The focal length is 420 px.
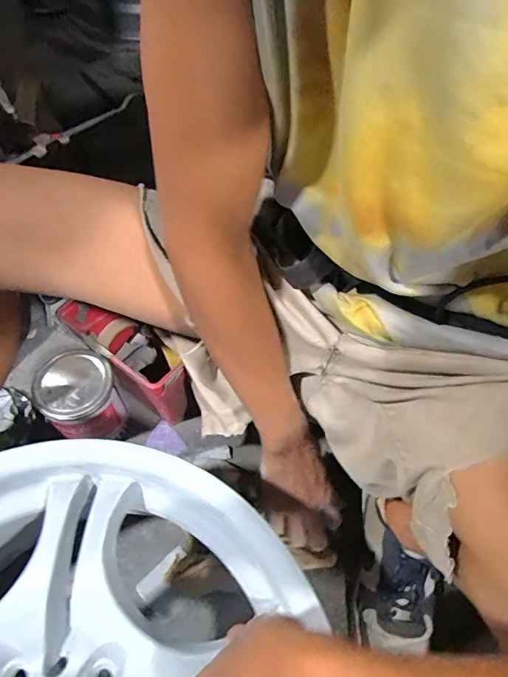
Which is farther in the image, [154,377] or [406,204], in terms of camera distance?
[154,377]

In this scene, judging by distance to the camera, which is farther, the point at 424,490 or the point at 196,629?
the point at 196,629

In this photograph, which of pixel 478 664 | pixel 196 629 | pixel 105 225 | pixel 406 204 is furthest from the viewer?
pixel 196 629

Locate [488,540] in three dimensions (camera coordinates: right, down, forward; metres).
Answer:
(0.155, 0.134, 0.276)

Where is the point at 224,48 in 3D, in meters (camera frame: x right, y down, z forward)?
(-0.015, -0.154, 0.222)

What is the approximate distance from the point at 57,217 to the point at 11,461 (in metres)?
0.235

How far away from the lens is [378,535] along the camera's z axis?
500 millimetres

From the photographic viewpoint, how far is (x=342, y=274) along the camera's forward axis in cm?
36.1

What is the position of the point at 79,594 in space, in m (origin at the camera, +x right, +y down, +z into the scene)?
(-0.145, 0.213, 0.348)

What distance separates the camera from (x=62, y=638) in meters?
0.356

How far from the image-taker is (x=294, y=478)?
477 mm

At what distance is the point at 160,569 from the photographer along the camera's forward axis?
21.57 inches

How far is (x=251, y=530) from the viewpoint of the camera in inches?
14.40

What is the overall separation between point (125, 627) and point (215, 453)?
0.306m

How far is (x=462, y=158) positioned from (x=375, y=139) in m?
0.043

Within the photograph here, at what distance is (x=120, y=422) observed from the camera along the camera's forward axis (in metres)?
0.630

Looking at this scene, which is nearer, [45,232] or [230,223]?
[230,223]

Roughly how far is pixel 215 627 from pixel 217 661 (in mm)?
323

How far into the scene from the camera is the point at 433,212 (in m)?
0.219

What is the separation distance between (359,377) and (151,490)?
23.1 cm

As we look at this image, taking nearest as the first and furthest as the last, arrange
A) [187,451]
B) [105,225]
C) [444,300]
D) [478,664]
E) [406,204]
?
[478,664] → [406,204] → [444,300] → [105,225] → [187,451]

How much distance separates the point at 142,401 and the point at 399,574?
1.449 feet

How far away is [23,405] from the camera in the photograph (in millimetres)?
637
